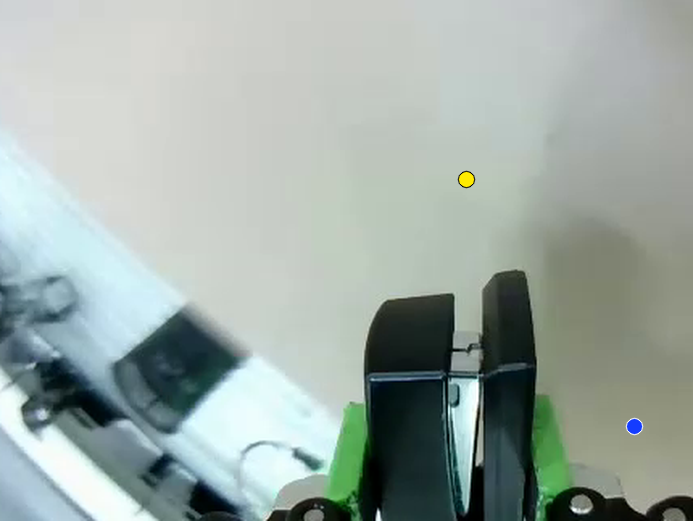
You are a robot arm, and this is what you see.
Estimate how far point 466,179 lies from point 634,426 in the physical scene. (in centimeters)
11.3cm

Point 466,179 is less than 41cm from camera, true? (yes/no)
Yes

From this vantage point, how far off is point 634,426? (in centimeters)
19.6cm

